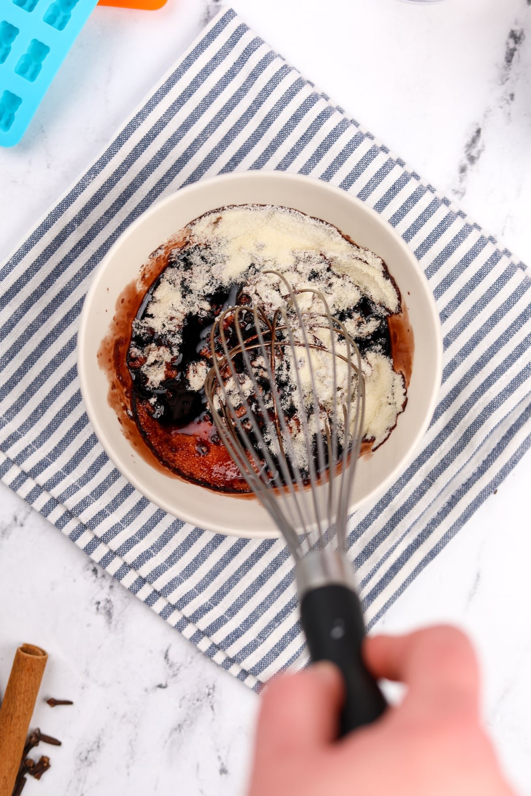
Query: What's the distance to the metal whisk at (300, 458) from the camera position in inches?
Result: ~18.1 inches
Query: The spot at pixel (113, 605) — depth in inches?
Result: ~19.9 inches
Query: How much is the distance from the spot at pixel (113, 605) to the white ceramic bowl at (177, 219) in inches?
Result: ~8.4 inches
